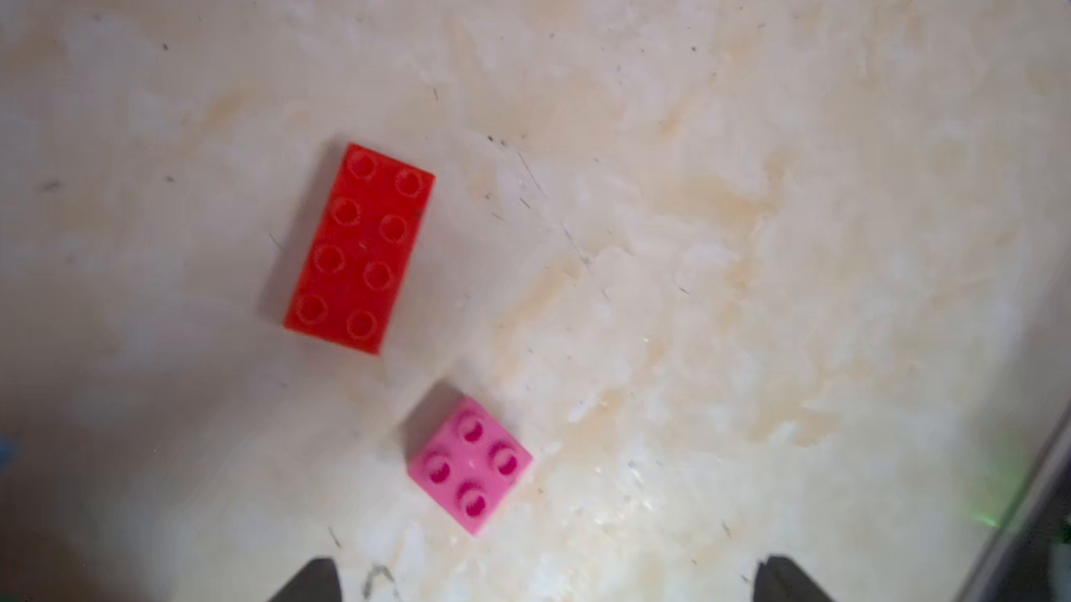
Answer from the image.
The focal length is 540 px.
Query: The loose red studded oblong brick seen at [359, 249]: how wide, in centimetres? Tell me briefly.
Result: Something like 3.3 cm.
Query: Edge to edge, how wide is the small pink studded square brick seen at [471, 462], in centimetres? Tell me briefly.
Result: 3.3 cm
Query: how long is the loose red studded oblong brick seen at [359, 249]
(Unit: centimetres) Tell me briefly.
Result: Looks like 6.4 cm.
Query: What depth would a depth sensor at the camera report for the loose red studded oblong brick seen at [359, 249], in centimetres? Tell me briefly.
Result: The camera is 18.6 cm from the loose red studded oblong brick seen at [359, 249].
